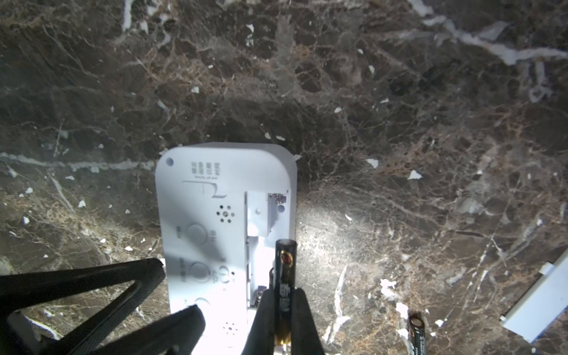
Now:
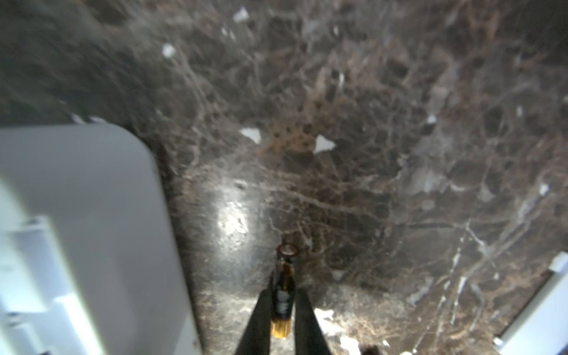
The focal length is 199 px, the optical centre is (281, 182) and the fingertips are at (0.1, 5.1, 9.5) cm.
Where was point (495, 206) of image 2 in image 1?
[510, 228]
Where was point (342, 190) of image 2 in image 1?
[419, 203]
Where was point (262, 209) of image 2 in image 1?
[367, 207]
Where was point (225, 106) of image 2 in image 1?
[362, 144]
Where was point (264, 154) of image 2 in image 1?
[377, 175]
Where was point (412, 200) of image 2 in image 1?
[461, 216]
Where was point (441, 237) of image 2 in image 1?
[475, 242]
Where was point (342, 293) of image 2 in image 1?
[405, 270]
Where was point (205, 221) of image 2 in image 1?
[327, 209]
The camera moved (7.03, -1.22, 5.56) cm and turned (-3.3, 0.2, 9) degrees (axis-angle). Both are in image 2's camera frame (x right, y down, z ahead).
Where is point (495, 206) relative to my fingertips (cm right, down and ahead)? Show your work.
In image 1: (510, 228)
Lens distortion: small, but non-square pixels can throw off triangulation
Depth ≈ 7.7 cm
Right of the camera = (x - centre x) × depth / focal length = (495 - 281) × 7.7 / 199 = 8.3 cm
Down from the camera = (y - centre y) × depth / focal length = (206 - 182) × 7.7 / 199 = 0.9 cm
Offset = (right, down, depth) - fingertips = (8.3, 0.9, 7.7) - (0.1, 5.1, 9.5) = (8.2, -4.2, -1.8) cm
Between the fingers? no
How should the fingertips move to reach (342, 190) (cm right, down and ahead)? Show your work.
In image 1: (419, 203)
Lens distortion: small
With the camera's turn undone = (419, 203) rotated by (3.3, -0.2, -9) degrees = (418, 170)
Shift in x = 418 - 342 = 76 px
Pixels from centre = 418 - 281 = 137 px
Depth = (focal length × move right - pixels from centre × move ahead) / shift = (199 × 7.03 - 137 × 5.56) / 76 = (1398.97 - 761.72) / 76 = 637.25 / 76 = 8.4 cm
Right of the camera = (x - centre x) × depth / focal length = (342 - 281) × 8.4 / 199 = 2.6 cm
Down from the camera = (y - centre y) × depth / focal length = (190 - 182) × 8.4 / 199 = 0.3 cm
Offset = (right, down, depth) - fingertips = (2.6, 0.3, 8.4) - (0.1, 5.1, 9.5) = (2.5, -4.8, -1.1) cm
Between the fingers? no
